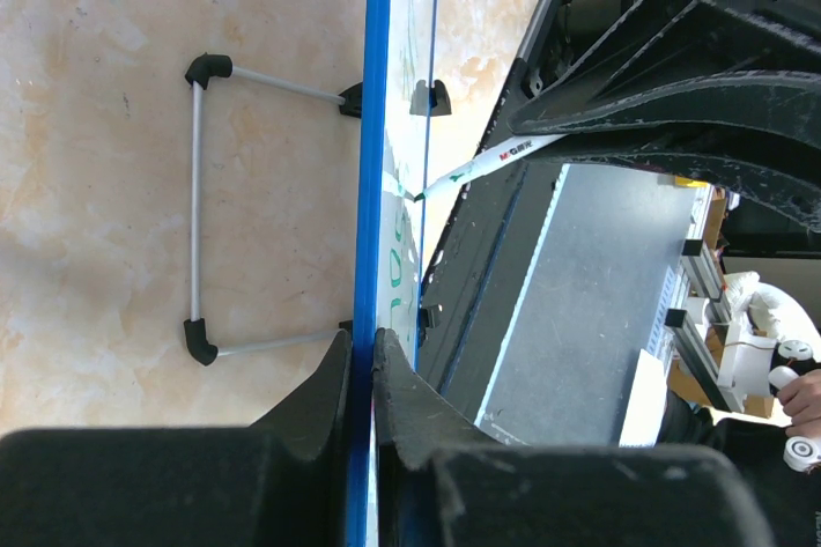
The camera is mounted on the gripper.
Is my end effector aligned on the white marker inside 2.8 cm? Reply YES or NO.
NO
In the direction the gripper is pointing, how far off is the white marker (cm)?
10.9 cm
